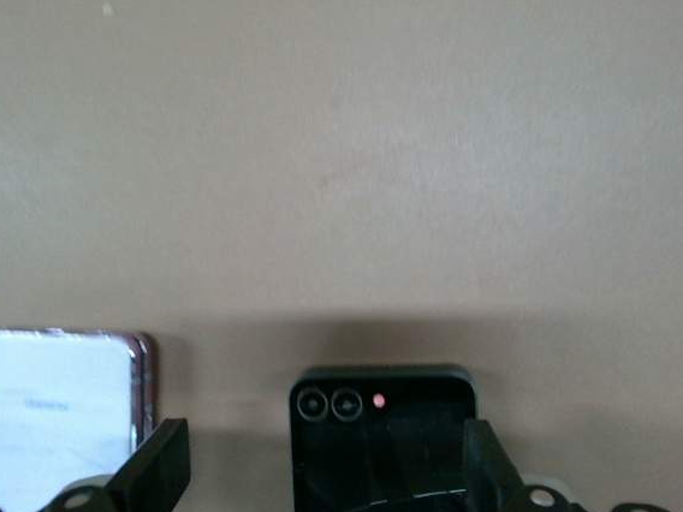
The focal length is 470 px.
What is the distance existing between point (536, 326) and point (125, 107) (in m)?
0.192

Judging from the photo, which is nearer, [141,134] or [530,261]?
[530,261]

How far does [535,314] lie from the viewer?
6.98 inches

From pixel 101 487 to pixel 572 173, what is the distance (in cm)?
18.1

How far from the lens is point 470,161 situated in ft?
0.591

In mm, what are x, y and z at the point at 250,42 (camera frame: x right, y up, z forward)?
(-37, 88, 192)

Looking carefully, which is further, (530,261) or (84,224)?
(84,224)

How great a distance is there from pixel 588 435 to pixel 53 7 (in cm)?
28.4

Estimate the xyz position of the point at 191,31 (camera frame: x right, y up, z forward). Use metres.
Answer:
(-0.063, 0.094, 0.196)

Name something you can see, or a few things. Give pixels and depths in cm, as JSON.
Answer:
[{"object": "pale-lilac phone", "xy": [52, 422], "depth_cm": 19.3}, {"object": "black phone", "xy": [382, 442], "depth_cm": 17.0}]

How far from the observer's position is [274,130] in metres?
0.191

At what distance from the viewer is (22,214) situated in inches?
8.23

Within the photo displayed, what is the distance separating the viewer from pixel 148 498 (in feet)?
0.405

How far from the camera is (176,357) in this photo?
7.89 inches

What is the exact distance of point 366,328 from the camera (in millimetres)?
187

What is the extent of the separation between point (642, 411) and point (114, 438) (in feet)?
0.674

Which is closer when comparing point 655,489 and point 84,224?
point 655,489

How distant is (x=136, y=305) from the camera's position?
7.97 inches
